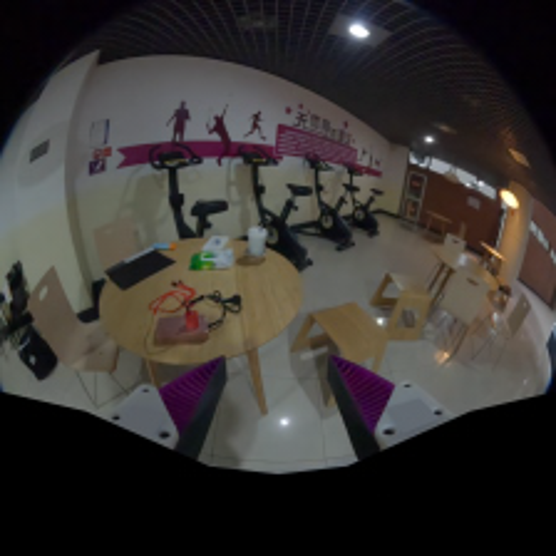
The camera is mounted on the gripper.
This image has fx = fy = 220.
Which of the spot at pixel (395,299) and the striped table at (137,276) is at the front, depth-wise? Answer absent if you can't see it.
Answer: absent
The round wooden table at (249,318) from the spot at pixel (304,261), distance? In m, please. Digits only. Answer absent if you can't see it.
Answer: 1.98
